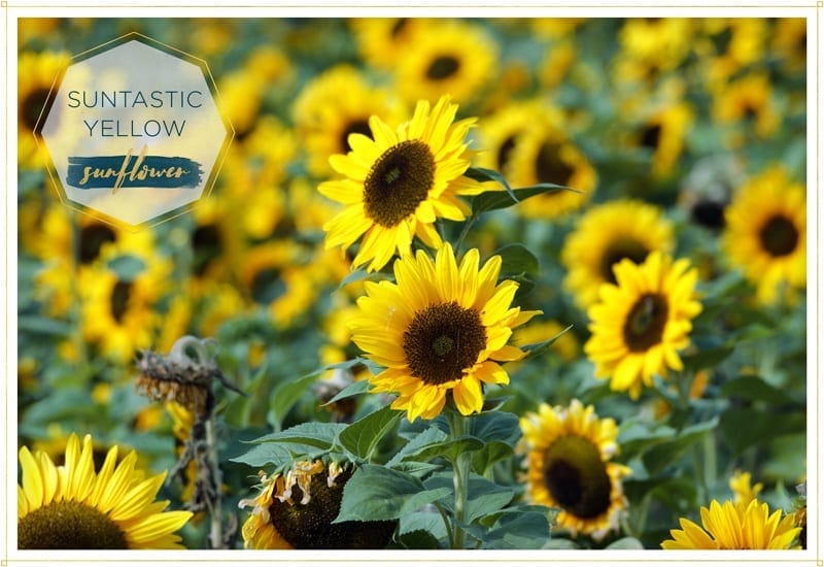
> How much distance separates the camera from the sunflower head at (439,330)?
172.2 centimetres
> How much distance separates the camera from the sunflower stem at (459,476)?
174.8 centimetres
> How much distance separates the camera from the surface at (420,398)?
168.8 centimetres
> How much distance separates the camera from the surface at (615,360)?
215.9 centimetres
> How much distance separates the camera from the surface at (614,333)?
215.7 centimetres
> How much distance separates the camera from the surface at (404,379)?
170.5 centimetres
